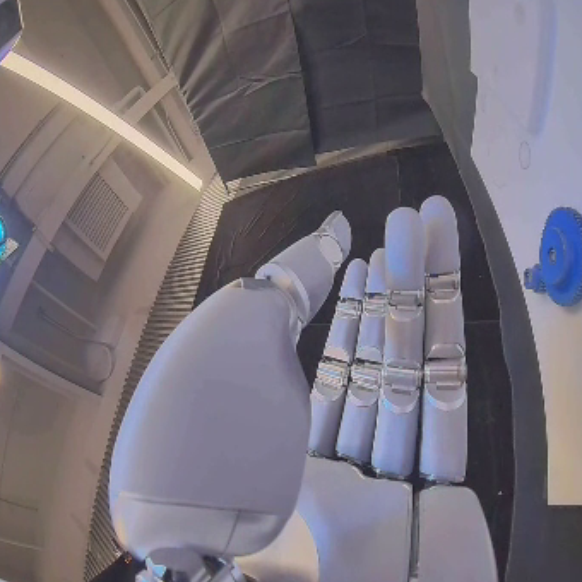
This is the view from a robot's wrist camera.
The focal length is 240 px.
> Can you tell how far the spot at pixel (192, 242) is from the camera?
Close to 1419 millimetres.
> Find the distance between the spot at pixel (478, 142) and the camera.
Approximately 249 millimetres.
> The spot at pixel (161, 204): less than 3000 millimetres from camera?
yes
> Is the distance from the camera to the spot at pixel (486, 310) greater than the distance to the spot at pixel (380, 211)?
no
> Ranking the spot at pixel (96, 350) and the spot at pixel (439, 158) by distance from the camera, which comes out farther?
The farther one is the spot at pixel (96, 350).
